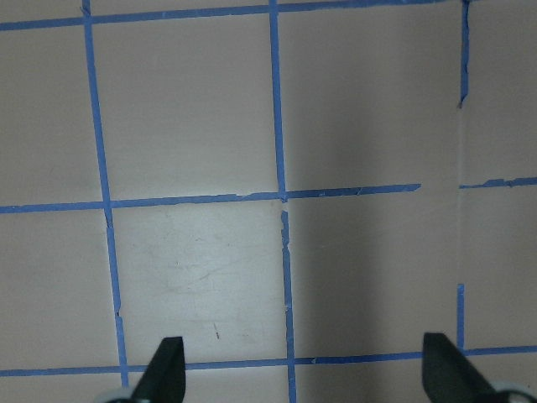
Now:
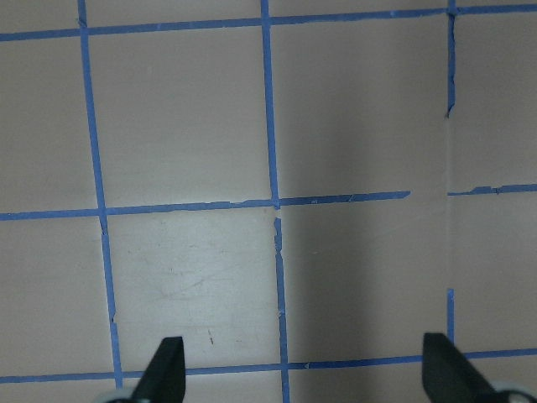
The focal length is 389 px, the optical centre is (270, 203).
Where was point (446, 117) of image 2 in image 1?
[459, 108]
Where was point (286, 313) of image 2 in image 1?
[293, 308]
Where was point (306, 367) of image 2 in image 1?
[313, 362]
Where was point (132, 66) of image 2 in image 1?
[136, 56]
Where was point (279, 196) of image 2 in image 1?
[286, 189]
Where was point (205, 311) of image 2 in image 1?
[211, 305]
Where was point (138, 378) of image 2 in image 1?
[142, 374]
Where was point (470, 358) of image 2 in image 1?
[479, 356]
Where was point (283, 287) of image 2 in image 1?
[290, 281]
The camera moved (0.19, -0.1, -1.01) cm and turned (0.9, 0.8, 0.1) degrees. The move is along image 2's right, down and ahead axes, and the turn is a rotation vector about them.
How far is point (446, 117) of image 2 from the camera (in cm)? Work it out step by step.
Match in image 1: (459, 108)
Lens distortion: small
Without the rotation = (459, 108) rotated by (-0.9, -0.8, -0.1) degrees = (451, 115)
Parallax in x = 451 - 446 = 5 px, too small to triangulate
Estimated depth: about 52.4 cm
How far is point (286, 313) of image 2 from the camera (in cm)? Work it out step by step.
Match in image 1: (293, 308)
Lens distortion: small
Without the rotation = (293, 308) rotated by (-0.9, -0.8, -0.1) degrees = (288, 314)
Parallax in x = 288 - 286 = 2 px, too small to triangulate
Estimated depth: about 55.3 cm
